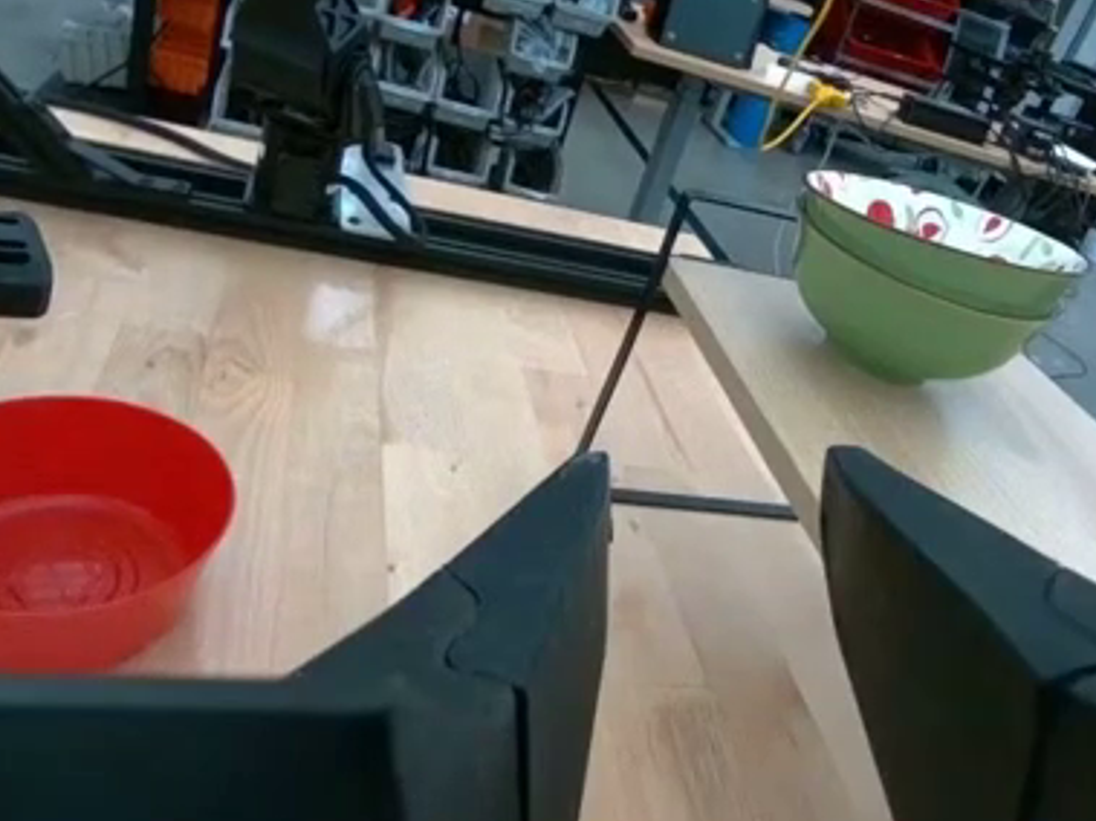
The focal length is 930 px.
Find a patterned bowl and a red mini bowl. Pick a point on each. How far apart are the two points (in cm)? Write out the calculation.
Patterned bowl: pixel (1028, 273), depth ≈ 33.0 cm
Red mini bowl: pixel (44, 510), depth ≈ 37.9 cm
Gap across the image ≈ 39.3 cm
Depth gap = 37.9 − 33.0 = 4.9 cm
Total distance = √(gap across the image² + depth gap²) = √(39.3² + 4.9²) = 39.6 cm
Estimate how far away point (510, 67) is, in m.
2.249
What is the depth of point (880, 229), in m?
0.337
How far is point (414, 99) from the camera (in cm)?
222.7
